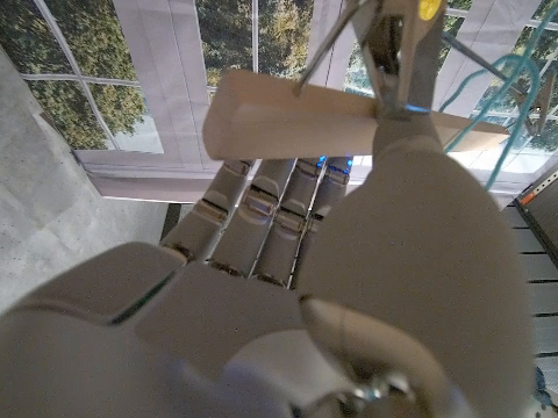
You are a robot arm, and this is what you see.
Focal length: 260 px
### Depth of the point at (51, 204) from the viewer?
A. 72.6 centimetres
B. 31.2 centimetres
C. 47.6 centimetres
A

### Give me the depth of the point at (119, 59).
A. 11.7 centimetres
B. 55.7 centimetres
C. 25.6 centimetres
B

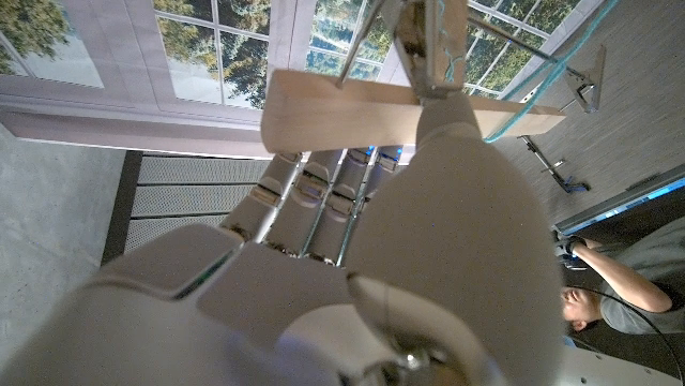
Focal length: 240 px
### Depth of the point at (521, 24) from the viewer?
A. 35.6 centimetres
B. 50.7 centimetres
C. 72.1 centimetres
C

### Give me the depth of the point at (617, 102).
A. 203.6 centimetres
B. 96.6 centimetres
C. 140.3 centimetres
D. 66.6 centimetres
C

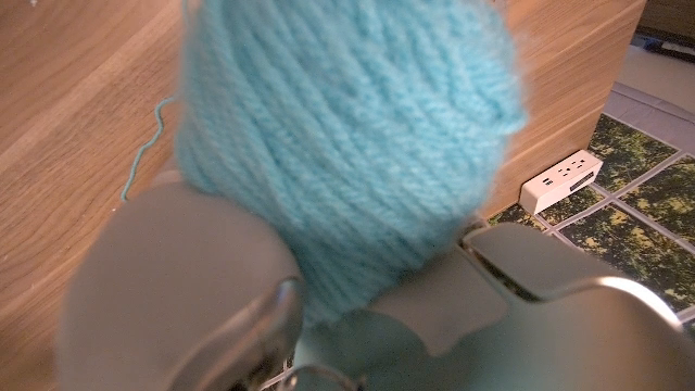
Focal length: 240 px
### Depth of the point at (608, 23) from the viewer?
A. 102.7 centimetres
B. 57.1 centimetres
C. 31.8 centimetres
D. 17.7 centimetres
C

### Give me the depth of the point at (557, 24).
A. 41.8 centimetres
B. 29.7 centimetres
B

